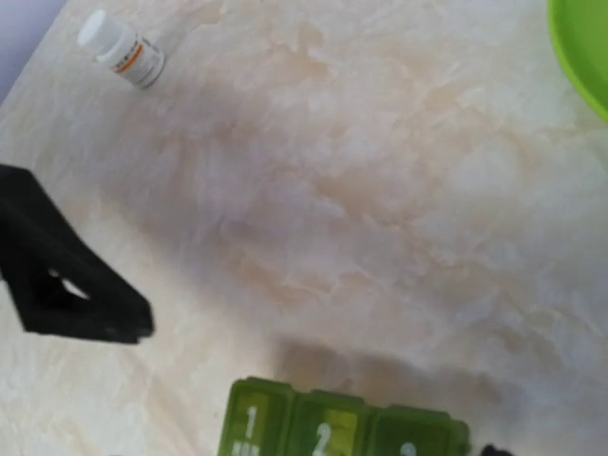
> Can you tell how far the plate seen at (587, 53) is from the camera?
0.162 m
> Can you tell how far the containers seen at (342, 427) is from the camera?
0.150 m
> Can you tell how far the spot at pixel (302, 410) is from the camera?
0.159 m
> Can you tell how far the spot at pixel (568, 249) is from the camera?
0.154 m
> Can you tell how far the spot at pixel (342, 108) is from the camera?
0.231 m
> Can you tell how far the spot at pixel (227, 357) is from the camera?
0.215 m
